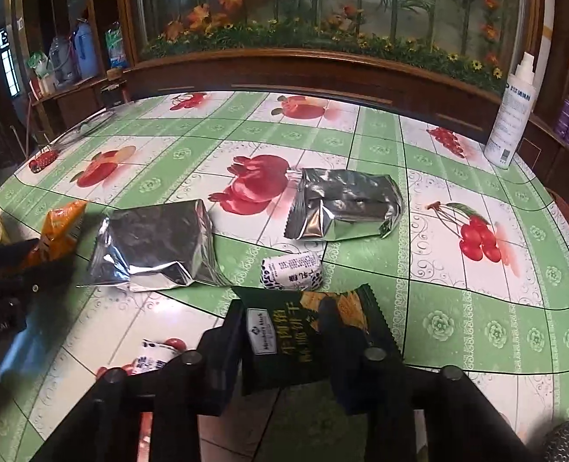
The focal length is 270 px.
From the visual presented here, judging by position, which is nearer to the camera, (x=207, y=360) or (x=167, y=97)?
(x=207, y=360)

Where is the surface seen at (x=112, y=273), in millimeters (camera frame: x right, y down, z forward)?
(-105, 25, 137)

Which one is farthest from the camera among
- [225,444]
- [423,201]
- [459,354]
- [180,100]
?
[180,100]

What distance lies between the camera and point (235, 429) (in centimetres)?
10.0

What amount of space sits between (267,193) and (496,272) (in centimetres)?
20.1

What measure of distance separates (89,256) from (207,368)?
0.538 feet

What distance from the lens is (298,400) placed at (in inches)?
4.39

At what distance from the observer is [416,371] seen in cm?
7.1

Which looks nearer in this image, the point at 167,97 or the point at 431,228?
the point at 431,228

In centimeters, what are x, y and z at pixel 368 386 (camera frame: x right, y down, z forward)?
(2.5, 4.6, 6.7)

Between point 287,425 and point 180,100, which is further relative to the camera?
point 180,100

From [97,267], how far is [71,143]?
0.356m

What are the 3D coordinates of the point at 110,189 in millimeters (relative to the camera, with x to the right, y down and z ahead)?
(-178, -43, 229)

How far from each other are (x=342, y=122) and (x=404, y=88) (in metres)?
0.762

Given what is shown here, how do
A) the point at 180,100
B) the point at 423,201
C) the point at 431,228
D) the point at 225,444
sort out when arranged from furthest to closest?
the point at 180,100
the point at 423,201
the point at 431,228
the point at 225,444

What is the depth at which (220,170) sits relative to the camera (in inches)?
9.57

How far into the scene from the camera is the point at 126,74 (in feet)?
3.365

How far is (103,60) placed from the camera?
967mm

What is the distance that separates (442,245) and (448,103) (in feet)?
3.159

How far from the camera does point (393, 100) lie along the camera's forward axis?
34.93 inches

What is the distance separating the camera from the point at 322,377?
0.115 metres

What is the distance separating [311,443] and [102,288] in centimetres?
16.2

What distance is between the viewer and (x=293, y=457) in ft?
0.297
